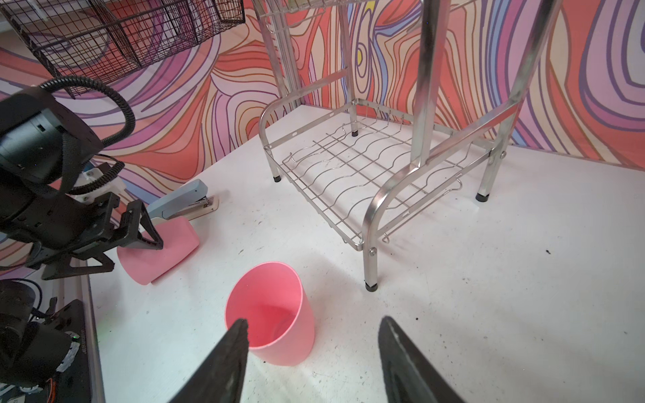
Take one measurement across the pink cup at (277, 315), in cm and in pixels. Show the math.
Real span ≈ 11.1 cm
Edges: (240, 279), (311, 348)
Span in pixels = √((311 − 240)² + (348 − 279)²) = 99 px
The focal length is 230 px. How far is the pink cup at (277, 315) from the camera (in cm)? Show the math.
Depth = focal length × real span / span in pixels = 230 × 11.1 / 99 = 25.8 cm
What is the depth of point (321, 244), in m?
0.373
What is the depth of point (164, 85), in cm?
56.3
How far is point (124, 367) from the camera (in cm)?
30.9
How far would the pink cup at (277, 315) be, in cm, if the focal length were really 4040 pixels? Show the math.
Depth = focal length × real span / span in pixels = 4040 × 11.1 / 99 = 453.0 cm
